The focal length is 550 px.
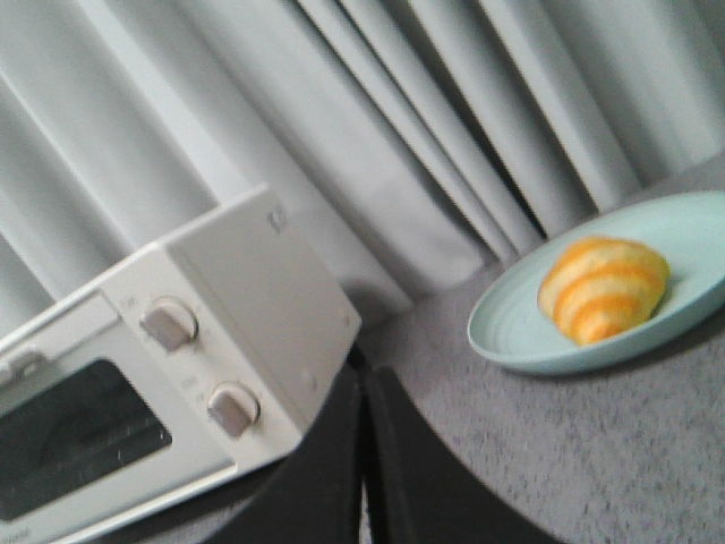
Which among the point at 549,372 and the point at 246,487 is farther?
the point at 246,487

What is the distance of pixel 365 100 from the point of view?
59.4 cm

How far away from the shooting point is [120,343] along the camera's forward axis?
407 mm

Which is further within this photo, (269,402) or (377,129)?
(377,129)

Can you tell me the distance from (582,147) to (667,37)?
127 mm

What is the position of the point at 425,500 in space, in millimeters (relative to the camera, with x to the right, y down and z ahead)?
(7, 29, 68)

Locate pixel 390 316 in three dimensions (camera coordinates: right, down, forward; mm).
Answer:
(27, 67, 656)

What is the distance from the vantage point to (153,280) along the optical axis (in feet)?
1.249

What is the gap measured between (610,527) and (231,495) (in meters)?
0.318

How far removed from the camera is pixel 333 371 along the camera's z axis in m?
0.475

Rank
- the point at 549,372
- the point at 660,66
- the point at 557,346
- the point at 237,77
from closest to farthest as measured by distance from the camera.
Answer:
the point at 549,372 < the point at 557,346 < the point at 660,66 < the point at 237,77

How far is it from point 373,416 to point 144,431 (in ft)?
1.327

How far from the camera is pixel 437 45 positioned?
564 mm

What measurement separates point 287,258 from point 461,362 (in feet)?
0.584

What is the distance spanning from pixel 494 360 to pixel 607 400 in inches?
3.10

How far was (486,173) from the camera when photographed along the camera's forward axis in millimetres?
580

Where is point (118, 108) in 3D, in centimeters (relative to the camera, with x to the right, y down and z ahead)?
(-29.4, -18.0, 66.2)

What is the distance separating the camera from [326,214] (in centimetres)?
63.7

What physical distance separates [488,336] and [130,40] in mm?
481

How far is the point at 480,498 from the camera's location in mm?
69

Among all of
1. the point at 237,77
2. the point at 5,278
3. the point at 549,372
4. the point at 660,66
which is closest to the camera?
the point at 549,372

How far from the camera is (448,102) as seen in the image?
58.0cm

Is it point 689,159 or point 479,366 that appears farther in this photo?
point 689,159
